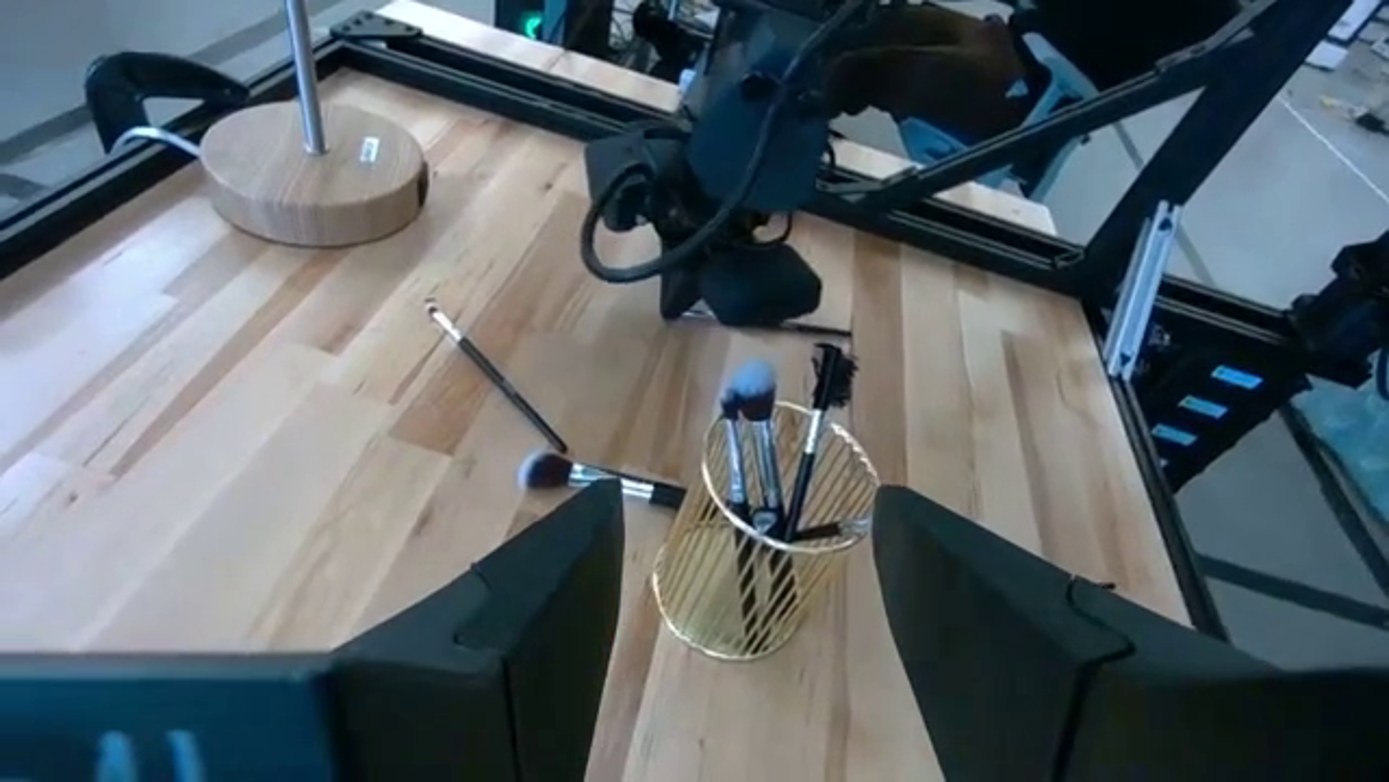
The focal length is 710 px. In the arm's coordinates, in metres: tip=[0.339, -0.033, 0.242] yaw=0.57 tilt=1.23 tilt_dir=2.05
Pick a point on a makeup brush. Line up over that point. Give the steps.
Makeup brush: pixel (548, 470)
Going straight down, the gripper lands: below the image
Error right in the image ≈ -0.042 m
Error up in the image ≈ 0.192 m
Image right, in the arm's axes = (cos(yaw), sin(yaw)) = (cos(0.57), sin(0.57)) = (0.842, 0.540)
Image up, in the arm's axes = (-sin(yaw), cos(yaw)) = (-0.540, 0.842)
Move = error right × image right + error up × image up = -0.042 × (0.842, 0.540) + 0.192 × (-0.540, 0.842) = (-0.139, 0.139) m
Goal = tip + move = (0.339, -0.033) + (-0.139, 0.139) = (0.200, 0.106) m
Length of the move = √((-0.139)² + 0.139²) = 0.197 m
Lined up before moving (within 0.02 m)? 0.197 ≥ 0.02, so no
